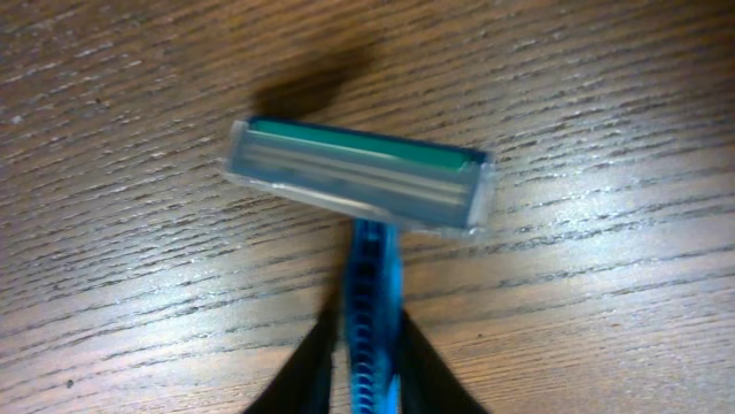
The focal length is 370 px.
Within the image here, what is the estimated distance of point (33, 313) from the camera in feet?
0.300

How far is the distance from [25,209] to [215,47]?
0.180 feet

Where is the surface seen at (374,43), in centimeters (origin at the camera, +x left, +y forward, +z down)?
(-0.1, 6.1, -2.7)

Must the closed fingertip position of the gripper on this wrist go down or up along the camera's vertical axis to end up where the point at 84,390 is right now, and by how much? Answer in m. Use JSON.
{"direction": "down", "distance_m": 0.020}

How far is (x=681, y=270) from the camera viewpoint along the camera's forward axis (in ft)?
0.286

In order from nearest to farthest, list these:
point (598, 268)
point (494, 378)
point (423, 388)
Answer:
1. point (423, 388)
2. point (598, 268)
3. point (494, 378)

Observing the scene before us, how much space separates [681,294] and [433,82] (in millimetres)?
84

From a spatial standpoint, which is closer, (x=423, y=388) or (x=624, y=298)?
(x=423, y=388)

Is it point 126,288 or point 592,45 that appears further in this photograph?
point 126,288

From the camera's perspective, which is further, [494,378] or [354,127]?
[494,378]

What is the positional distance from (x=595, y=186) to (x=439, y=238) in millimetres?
33

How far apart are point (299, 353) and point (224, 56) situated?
0.057 metres

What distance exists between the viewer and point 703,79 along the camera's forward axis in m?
0.065

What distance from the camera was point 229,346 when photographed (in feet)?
0.323

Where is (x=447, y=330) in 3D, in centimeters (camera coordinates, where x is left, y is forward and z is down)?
(-2.0, 9.7, 3.2)

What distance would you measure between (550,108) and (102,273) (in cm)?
10.1

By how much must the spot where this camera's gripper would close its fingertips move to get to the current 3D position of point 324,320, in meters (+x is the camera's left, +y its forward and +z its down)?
(0.010, -0.004, -0.006)

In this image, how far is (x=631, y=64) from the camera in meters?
0.063

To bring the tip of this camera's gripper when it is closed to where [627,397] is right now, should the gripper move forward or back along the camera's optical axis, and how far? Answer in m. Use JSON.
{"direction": "forward", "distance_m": 0.018}

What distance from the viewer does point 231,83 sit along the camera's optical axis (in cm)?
6.4

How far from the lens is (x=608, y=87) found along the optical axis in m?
0.065

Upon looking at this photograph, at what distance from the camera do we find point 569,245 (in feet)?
0.272

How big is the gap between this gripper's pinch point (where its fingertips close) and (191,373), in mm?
51

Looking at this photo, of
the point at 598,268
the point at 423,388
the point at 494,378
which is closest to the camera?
the point at 423,388

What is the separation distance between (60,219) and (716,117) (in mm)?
131

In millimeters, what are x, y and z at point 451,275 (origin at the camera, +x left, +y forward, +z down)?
(-19, 87, 16)

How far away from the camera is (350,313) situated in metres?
0.085
